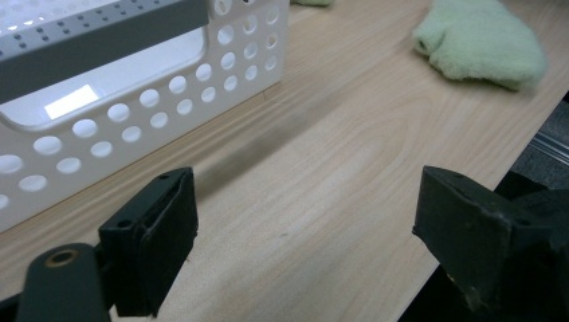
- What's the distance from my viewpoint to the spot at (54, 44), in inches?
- 3.4 inches
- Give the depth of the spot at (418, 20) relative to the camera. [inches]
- 10.2 inches
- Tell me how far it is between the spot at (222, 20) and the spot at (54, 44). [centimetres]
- 6.9 centimetres
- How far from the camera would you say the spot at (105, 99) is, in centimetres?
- 12.3 centimetres
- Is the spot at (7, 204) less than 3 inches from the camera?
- no
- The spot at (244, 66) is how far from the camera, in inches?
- 6.5 inches
